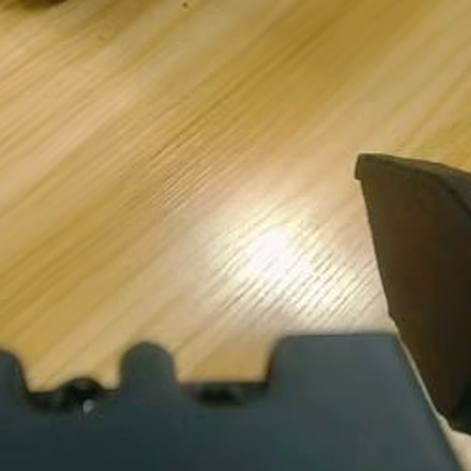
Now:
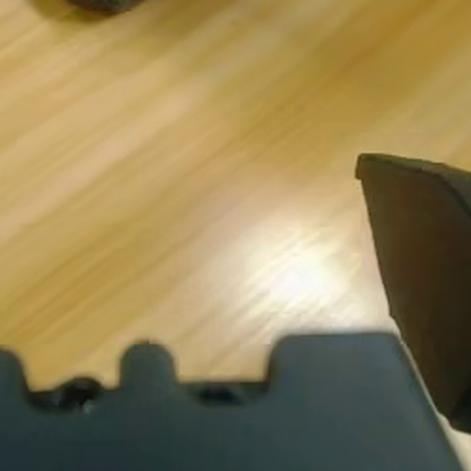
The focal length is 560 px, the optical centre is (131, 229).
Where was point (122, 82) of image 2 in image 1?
[73, 70]
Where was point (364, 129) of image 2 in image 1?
[317, 109]
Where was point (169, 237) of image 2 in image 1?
[127, 227]
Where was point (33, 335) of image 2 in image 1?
out of view
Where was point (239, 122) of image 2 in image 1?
[194, 106]
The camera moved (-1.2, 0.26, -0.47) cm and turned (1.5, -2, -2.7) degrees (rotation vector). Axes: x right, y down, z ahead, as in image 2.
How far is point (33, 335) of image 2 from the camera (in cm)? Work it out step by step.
Same point in image 1: out of view, so can't triangulate
Depth by eye ≈ 28.6 cm
